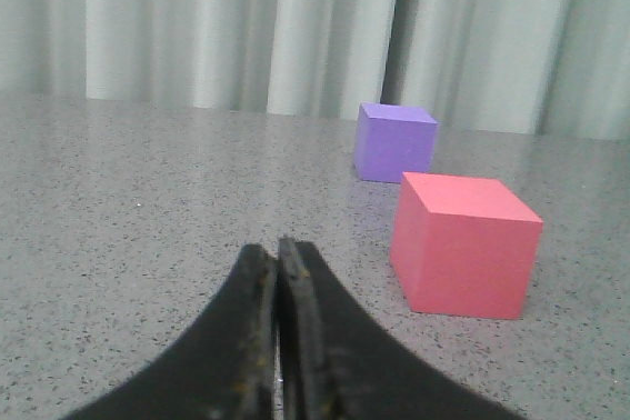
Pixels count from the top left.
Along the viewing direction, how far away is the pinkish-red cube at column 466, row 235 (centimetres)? 28.6 cm
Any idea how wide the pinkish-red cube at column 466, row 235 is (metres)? 0.084 m
